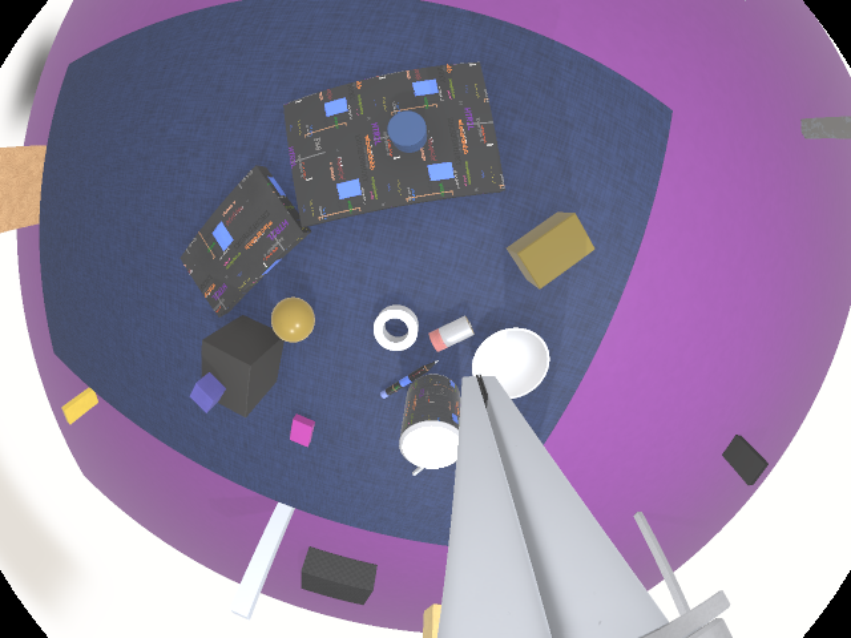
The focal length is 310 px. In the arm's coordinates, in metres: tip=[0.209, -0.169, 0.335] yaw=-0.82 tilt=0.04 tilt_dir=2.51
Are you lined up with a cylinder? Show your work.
Cylinder: pixel (407, 130)
Going straight down, the gripper lands at: (453, 284)
Offset right in the image: about -0.049 m
Offset up in the image: about 0.169 m
Image right, in the arm's axes = (cos(yaw), sin(yaw)) = (cos(-0.82), sin(-0.82)) = (0.682, -0.731)
Image up, in the arm's axes = (-sin(yaw), cos(yaw)) = (0.731, 0.682)
Move = offset right * image right + offset up * image up = -0.049 * (0.682, -0.731) + 0.169 * (0.731, 0.682) = (0.090, 0.151) m
New position = tip + move = (0.209, -0.169) + (0.090, 0.151) = (0.299, -0.018) m
Distance to move = sqrt(0.090^2 + 0.151^2) = 0.176 m
Lined up (within 0.02 m)? 0.176 >= 0.02, so no
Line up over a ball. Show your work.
Ball: pixel (293, 319)
Going straight down, the gripper lands at: (453, 284)
Offset right in the image: about -0.187 m
Offset up in the image: about -0.029 m
Image right, in the arm's axes = (cos(yaw), sin(yaw)) = (cos(-0.82), sin(-0.82)) = (0.682, -0.731)
Image up, in the arm's axes = (-sin(yaw), cos(yaw)) = (0.731, 0.682)
Move = offset right * image right + offset up * image up = -0.187 * (0.682, -0.731) + (-0.029) * (0.731, 0.682) = (-0.149, 0.117) m
New position = tip + move = (0.209, -0.169) + (-0.149, 0.117) = (0.060, -0.052) m
Distance to move = sqrt((-0.149)^2 + 0.117^2) = 0.189 m
Already lined up (within 0.02 m)? 0.189 >= 0.02, so no
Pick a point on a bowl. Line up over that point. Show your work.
Bowl: pixel (513, 360)
Going straight down, the gripper lands at: (453, 284)
Offset right in the image: about 0.084 m
Offset up in the image: about -0.103 m
Image right, in the arm's axes = (cos(yaw), sin(yaw)) = (cos(-0.82), sin(-0.82)) = (0.682, -0.731)
Image up, in the arm's axes = (-sin(yaw), cos(yaw)) = (0.731, 0.682)
Move = offset right * image right + offset up * image up = 0.084 * (0.682, -0.731) + (-0.103) * (0.731, 0.682) = (-0.018, -0.132) m
New position = tip + move = (0.209, -0.169) + (-0.018, -0.132) = (0.191, -0.301) m
Distance to move = sqrt((-0.018)^2 + (-0.132)^2) = 0.133 m
Already lined up (within 0.02 m)? 0.133 >= 0.02, so no
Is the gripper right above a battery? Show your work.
Battery: pixel (451, 334)
Going straight down, the gripper lands at: (453, 284)
Offset right in the image: about -0.003 m
Offset up in the image: about -0.056 m
Image right, in the arm's axes = (cos(yaw), sin(yaw)) = (cos(-0.82), sin(-0.82)) = (0.682, -0.731)
Image up, in the arm's axes = (-sin(yaw), cos(yaw)) = (0.731, 0.682)
Move = offset right * image right + offset up * image up = -0.003 * (0.682, -0.731) + (-0.056) * (0.731, 0.682) = (-0.043, -0.036) m
New position = tip + move = (0.209, -0.169) + (-0.043, -0.036) = (0.166, -0.205) m
Distance to move = sqrt((-0.043)^2 + (-0.036)^2) = 0.056 m
Lined up (within 0.02 m)? 0.056 >= 0.02, so no
